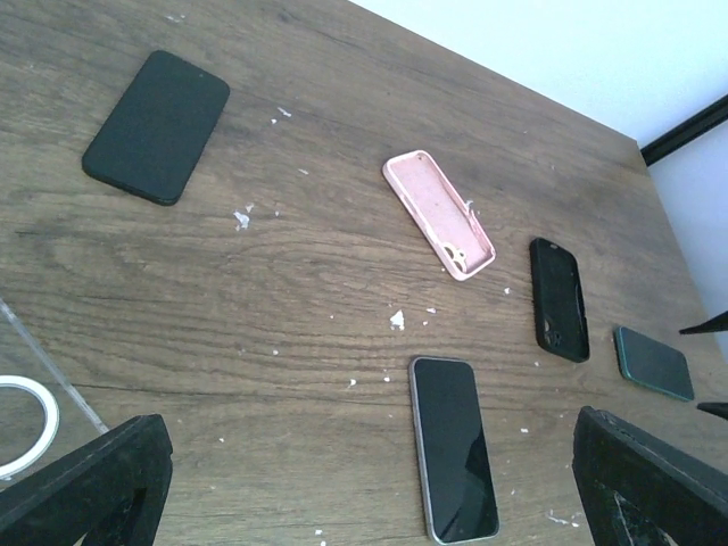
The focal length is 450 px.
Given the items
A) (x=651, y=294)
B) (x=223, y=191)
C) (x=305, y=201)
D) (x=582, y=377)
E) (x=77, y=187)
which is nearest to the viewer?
(x=77, y=187)

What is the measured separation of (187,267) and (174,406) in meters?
0.102

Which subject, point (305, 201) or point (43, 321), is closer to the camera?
point (43, 321)

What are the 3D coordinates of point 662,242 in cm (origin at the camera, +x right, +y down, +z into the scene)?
(50.3, -5.8, 75.4)

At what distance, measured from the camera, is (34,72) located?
337 millimetres

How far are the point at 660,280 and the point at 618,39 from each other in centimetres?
37.7

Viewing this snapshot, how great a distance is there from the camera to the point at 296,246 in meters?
0.390

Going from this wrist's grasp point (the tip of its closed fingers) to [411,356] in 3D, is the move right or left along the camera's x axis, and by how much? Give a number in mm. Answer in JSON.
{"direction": "right", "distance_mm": 38}

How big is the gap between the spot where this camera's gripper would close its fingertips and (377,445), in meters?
0.276

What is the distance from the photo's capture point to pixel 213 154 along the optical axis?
386 millimetres

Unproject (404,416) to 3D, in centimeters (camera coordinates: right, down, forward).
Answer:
(3.0, 11.8, 37.4)

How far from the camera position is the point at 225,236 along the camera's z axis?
361 mm

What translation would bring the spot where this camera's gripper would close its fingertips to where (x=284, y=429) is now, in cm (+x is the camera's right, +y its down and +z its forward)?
(-6.1, 7.6, 22.7)

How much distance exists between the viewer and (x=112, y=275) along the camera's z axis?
306 mm

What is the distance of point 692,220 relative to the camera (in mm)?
820

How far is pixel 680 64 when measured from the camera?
2.368 feet

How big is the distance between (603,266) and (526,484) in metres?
0.354

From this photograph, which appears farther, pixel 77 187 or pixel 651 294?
pixel 651 294

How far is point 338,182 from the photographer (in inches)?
17.51

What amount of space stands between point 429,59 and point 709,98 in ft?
1.825

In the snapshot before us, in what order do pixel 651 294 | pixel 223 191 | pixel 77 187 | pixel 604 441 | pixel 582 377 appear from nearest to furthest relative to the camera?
1. pixel 604 441
2. pixel 77 187
3. pixel 223 191
4. pixel 582 377
5. pixel 651 294

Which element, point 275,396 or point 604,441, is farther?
point 275,396

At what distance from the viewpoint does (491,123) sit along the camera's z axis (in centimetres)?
63.7

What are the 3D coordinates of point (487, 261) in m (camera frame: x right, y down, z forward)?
(0.131, -0.018, 0.493)

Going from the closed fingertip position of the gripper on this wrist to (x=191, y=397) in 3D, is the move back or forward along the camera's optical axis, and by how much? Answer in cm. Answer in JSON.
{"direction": "forward", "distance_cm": 20.5}

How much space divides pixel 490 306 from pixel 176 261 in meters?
0.315

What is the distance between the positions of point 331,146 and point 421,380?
25.1 cm
